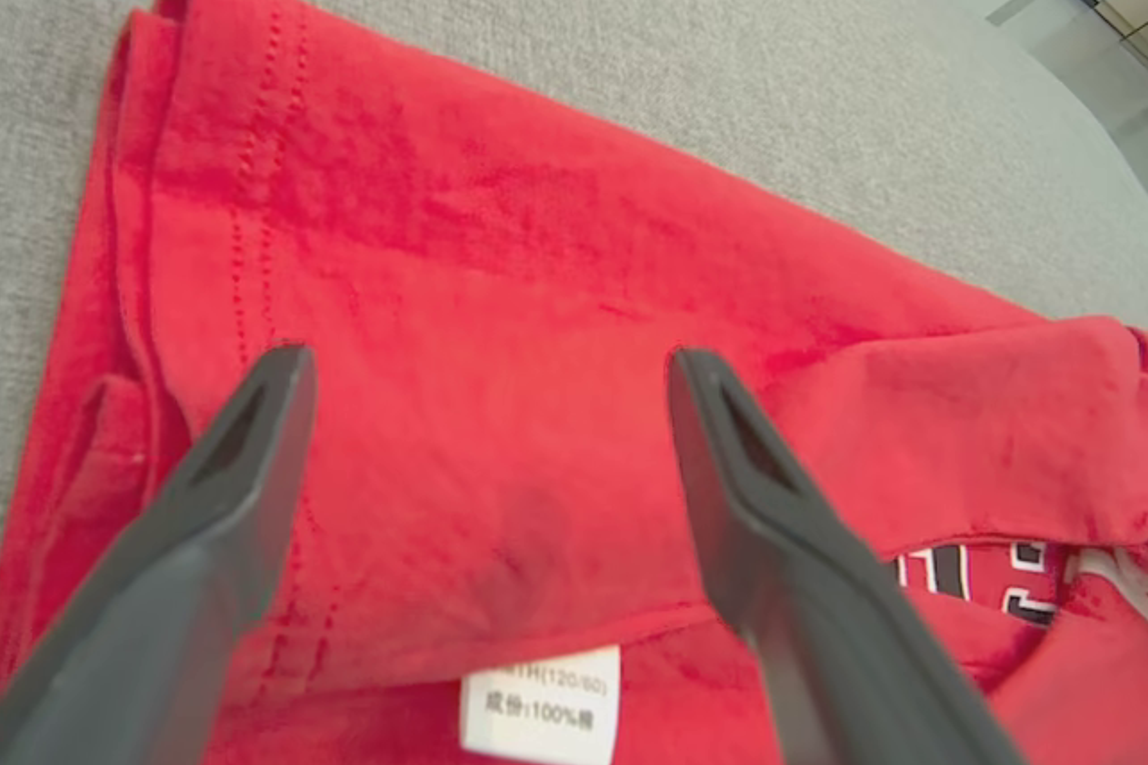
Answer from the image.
**How far does the small white label at pixel (x=540, y=708) lie from the point of view of this shot?**
Roughly 122mm.

**Give the depth of the red cloth at pixel (x=478, y=428) relative to the camera.**
131mm from the camera.

**To grasp the small white label at pixel (x=540, y=708), what opening width is needed?**
I'd put it at 14mm.

**Calculate the distance from the small white label at pixel (x=540, y=708) to the red cloth at pixel (x=478, y=428).**
Roughly 41mm in a straight line.

